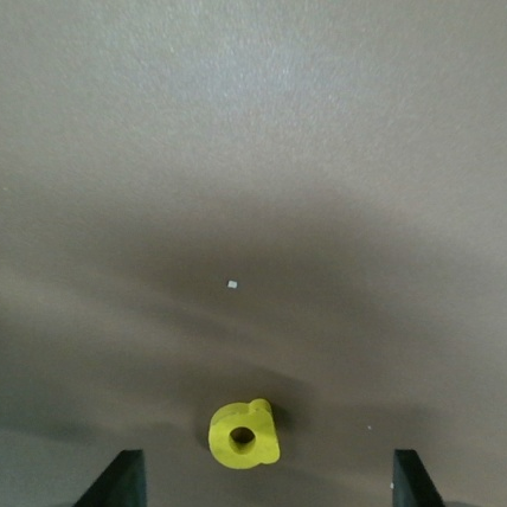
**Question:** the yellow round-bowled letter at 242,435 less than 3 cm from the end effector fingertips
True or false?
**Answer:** True

